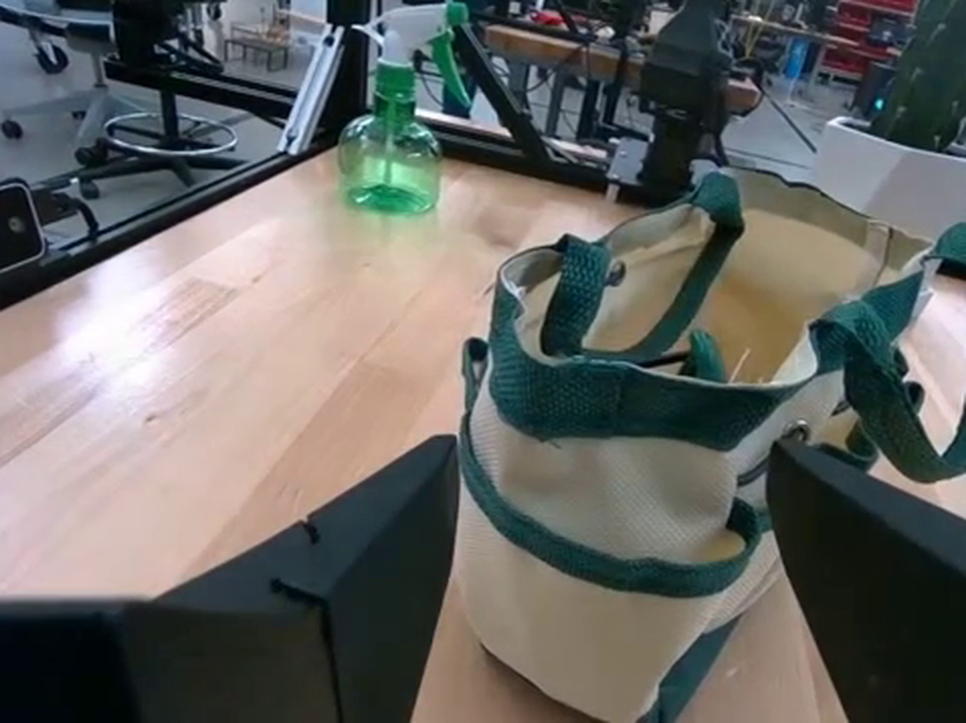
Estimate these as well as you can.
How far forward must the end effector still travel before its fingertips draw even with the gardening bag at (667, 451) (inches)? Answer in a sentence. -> The gardening bag at (667, 451) lies ahead of the gripper tips, along the gripper axis, by 0.7 inches.
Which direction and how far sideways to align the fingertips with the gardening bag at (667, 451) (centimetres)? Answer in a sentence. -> The side-to-side move that centers the gripper on the gardening bag at (667, 451) is 1.1 centimetres to the right.
